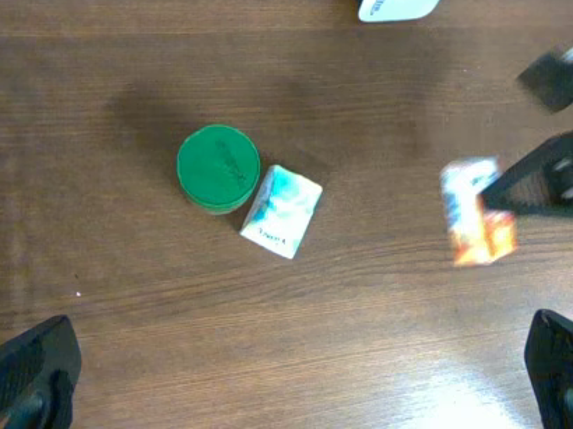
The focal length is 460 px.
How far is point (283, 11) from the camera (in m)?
0.484
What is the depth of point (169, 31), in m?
0.456
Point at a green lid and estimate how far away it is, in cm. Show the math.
Pixel: (218, 162)
Edge pixels: (218, 125), (218, 213)
Span in pixels = 213 - 125 = 88 px
Physical span ~ 7.1 cm
Distance from the camera = focal length * physical span / span in pixels = 460 * 7.1 / 88 = 37.1 cm
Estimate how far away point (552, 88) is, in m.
0.344
